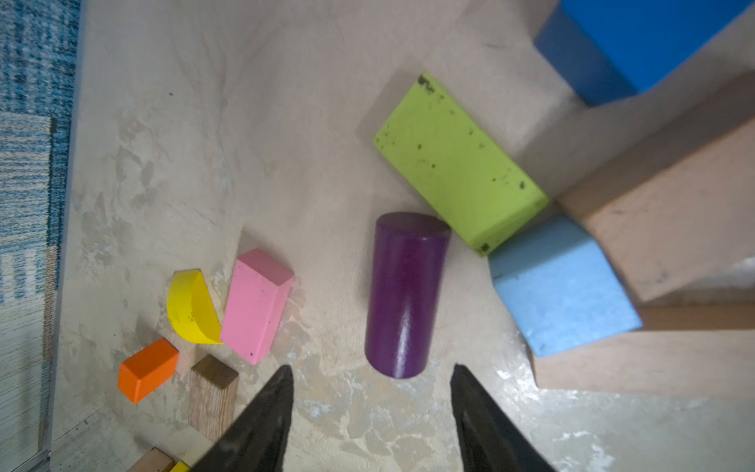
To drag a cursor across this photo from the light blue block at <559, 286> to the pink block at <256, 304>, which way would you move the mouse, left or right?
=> left
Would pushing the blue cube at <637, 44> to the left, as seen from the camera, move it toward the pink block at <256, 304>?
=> yes
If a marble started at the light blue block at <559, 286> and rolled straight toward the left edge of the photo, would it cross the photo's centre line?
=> yes
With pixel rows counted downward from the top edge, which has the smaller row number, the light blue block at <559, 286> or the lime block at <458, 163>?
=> the lime block
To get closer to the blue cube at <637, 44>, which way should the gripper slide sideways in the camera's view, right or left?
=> right
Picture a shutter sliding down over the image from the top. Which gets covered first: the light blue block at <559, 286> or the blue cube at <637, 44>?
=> the blue cube
